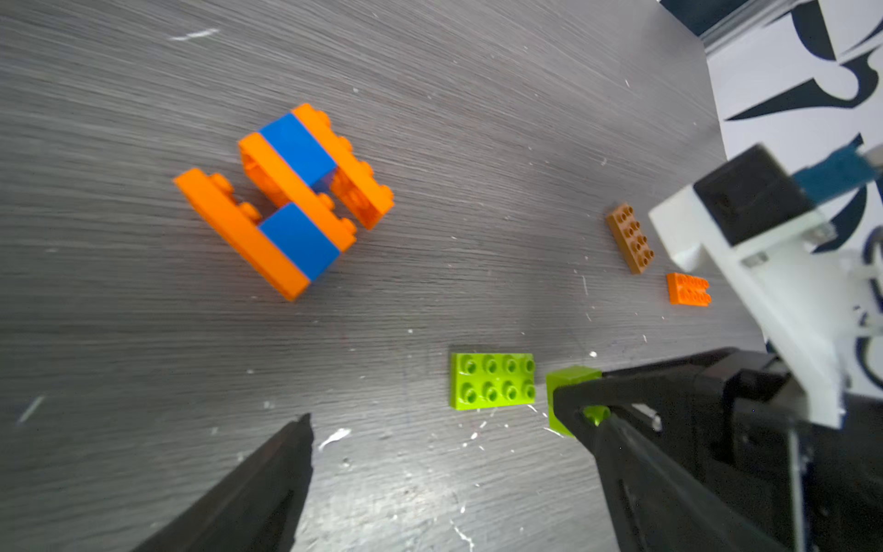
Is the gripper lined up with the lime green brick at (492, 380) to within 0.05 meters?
No
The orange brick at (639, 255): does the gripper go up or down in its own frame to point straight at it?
down
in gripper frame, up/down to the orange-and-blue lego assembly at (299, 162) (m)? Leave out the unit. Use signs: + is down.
-0.063
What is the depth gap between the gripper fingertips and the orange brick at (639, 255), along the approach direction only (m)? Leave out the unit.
0.222
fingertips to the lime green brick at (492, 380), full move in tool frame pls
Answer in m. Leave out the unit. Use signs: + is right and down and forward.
0.029, 0.066, 0.087
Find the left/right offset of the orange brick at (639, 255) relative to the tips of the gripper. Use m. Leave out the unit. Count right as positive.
0.195
